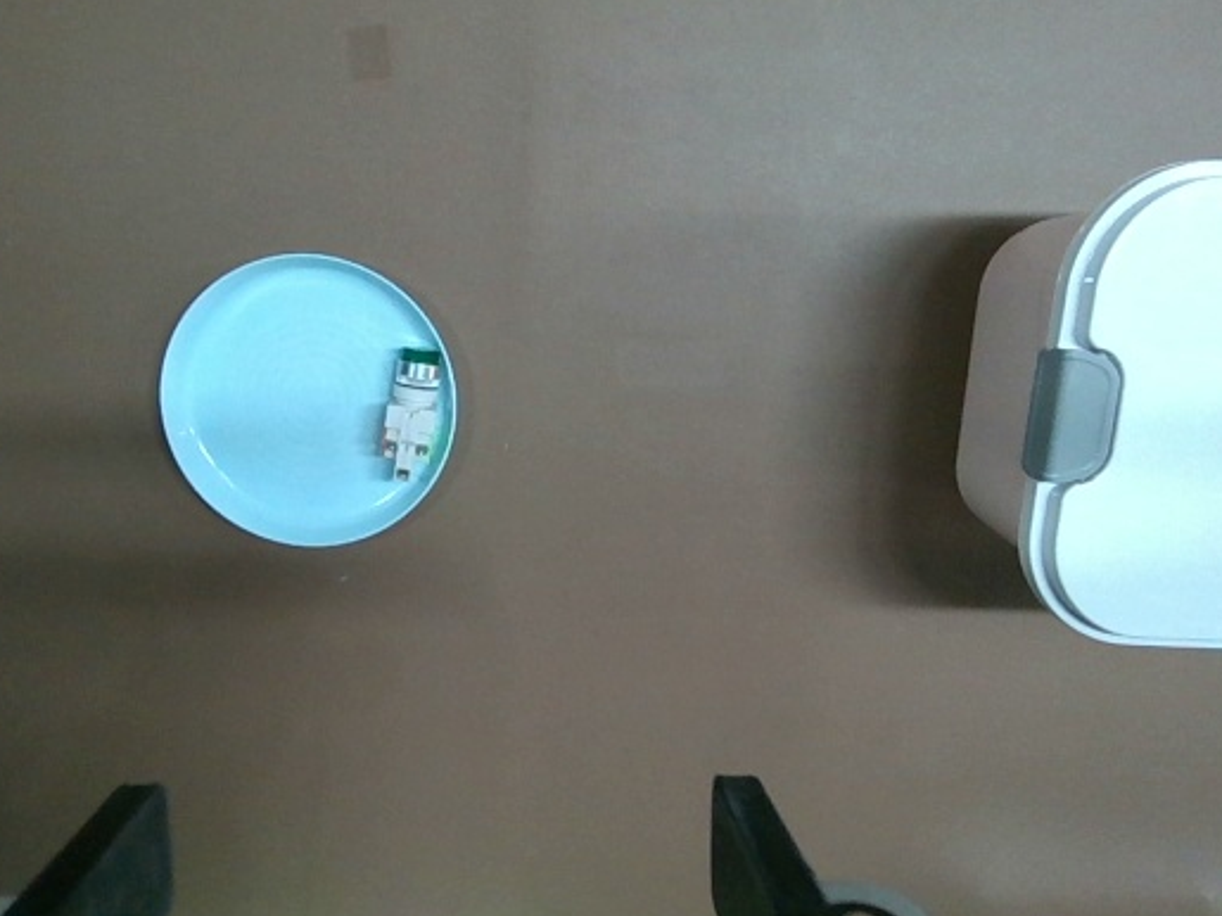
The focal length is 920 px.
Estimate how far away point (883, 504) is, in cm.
60.5
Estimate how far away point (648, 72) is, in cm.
54.6
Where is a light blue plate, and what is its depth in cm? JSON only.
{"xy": [283, 354], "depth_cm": 58.1}
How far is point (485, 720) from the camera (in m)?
0.639
